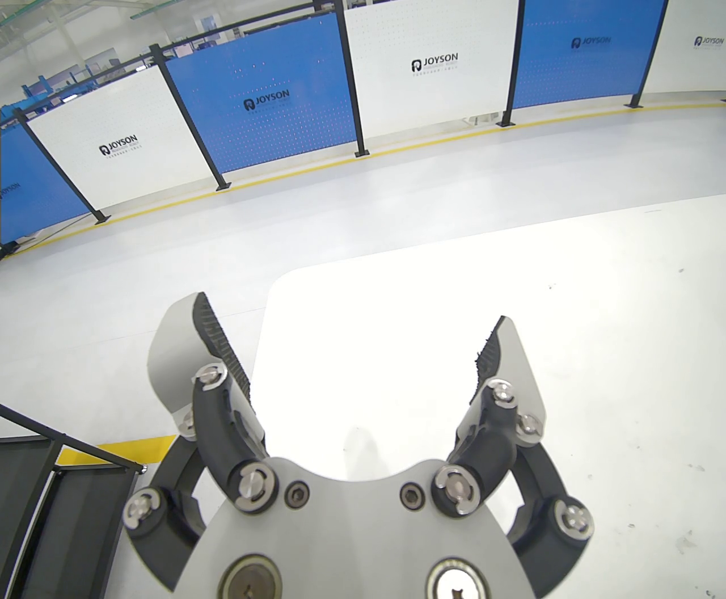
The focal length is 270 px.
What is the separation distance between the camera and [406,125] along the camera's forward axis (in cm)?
249.2

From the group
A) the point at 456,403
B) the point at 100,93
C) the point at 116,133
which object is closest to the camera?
the point at 456,403

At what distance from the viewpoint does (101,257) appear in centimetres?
218.6

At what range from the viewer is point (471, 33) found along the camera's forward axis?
200.7 cm

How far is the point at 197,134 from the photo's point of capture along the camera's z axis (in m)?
2.317

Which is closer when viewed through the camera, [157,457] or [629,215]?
[629,215]

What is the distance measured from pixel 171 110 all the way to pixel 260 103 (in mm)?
750

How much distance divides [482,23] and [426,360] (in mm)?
2998

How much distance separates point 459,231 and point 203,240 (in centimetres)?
183.9

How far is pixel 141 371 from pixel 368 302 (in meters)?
1.443

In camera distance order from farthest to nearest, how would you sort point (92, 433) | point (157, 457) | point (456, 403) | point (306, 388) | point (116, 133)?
1. point (116, 133)
2. point (92, 433)
3. point (157, 457)
4. point (306, 388)
5. point (456, 403)

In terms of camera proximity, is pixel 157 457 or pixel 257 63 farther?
pixel 257 63

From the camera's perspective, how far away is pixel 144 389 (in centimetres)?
121.7

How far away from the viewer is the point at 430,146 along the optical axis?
2.499 metres

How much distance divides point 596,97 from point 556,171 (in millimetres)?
1485

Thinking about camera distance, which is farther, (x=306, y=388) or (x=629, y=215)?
(x=629, y=215)

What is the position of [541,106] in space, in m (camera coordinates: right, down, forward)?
(1.903, -2.028, 2.575)

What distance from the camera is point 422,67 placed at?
2159mm

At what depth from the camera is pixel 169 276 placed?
5.936ft

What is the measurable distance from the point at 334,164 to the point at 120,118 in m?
1.869

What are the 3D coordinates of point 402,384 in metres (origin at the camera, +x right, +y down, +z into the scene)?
(0.052, 0.081, 0.283)

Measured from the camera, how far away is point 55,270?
220.5cm

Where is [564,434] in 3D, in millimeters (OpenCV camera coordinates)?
(184, 112, 227)
